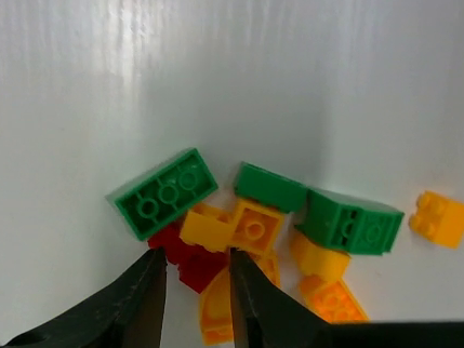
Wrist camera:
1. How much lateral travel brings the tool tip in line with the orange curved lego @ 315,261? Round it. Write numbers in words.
Right four centimetres.
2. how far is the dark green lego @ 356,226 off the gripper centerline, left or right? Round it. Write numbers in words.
Right five centimetres.
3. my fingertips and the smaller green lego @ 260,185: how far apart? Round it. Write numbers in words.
Three centimetres.
